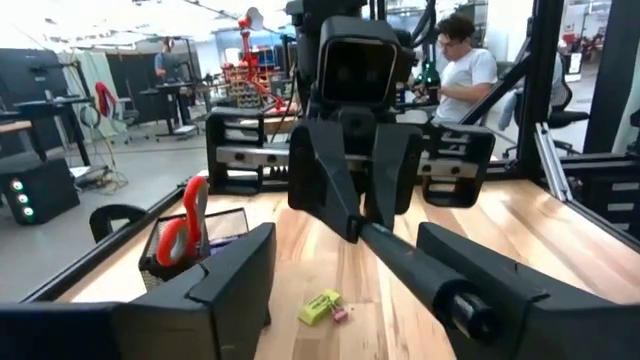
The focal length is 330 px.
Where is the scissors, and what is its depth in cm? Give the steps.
Location: (183, 233)
Edges: (171, 265), (204, 178)
Apparent size = sqrt((204 - 171)**2 + (265 - 178)**2) = 93 px
Actual size ~ 7.6 cm
Distance from the camera = focal length * actual size / apparent size = 330 * 7.6 / 93 = 27.0 cm
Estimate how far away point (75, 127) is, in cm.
358.5
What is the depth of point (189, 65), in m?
4.86
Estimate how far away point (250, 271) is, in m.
0.08
